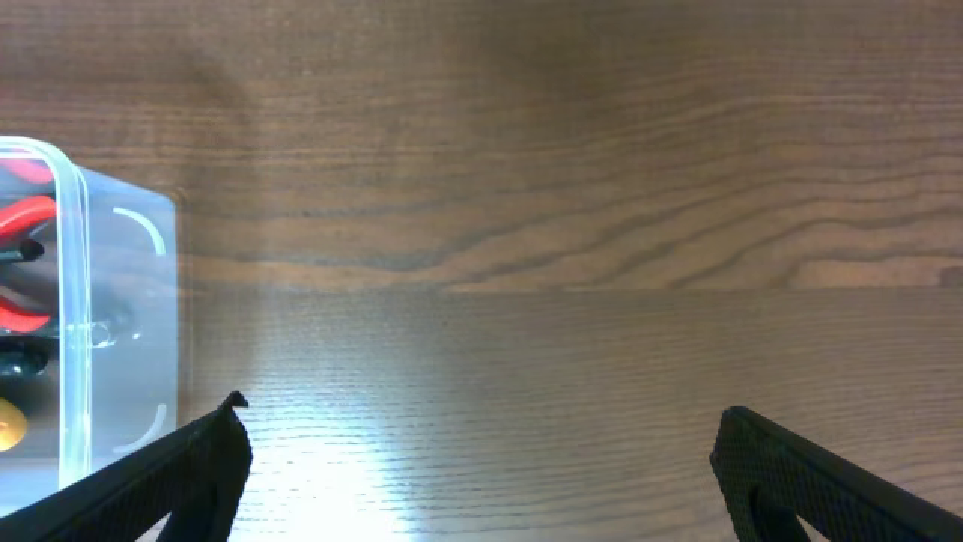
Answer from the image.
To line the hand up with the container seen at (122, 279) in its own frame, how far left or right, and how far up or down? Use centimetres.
It's 21.3 centimetres left and 5.5 centimetres down in the gripper's frame.

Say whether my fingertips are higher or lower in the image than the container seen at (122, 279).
In the image, the fingertips appear lower than the container seen at (122, 279).

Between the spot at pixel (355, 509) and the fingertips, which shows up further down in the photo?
In the photo, the spot at pixel (355, 509) appears further down.

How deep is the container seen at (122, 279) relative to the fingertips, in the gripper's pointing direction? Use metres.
0.187 metres.

